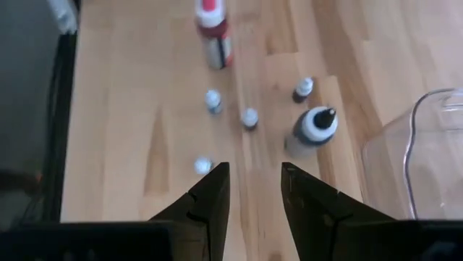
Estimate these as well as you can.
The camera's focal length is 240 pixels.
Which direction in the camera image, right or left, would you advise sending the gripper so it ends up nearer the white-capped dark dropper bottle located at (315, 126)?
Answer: right
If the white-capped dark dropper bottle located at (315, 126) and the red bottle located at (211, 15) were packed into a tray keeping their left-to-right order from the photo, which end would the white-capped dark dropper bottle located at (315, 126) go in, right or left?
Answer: right
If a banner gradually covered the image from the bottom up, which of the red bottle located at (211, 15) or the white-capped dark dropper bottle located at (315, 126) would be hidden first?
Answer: the white-capped dark dropper bottle
